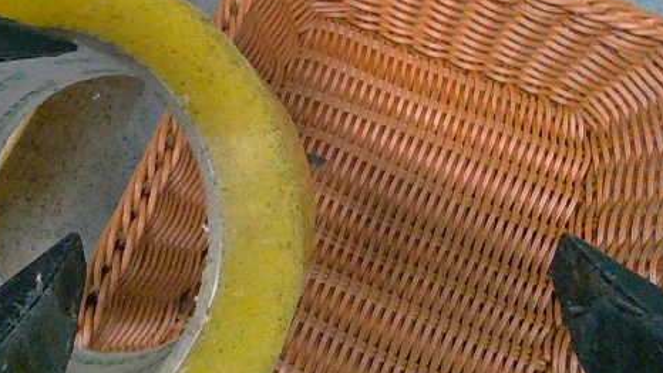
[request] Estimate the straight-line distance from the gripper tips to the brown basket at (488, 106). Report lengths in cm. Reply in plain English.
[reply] Straight-line range from the fingertips to the brown basket at (488, 106): 24.0 cm.
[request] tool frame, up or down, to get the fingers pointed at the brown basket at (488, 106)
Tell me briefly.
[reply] It's down in the gripper's frame.
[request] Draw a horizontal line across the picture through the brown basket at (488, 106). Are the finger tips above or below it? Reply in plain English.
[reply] The finger tips appear below the brown basket at (488, 106) in the picture.
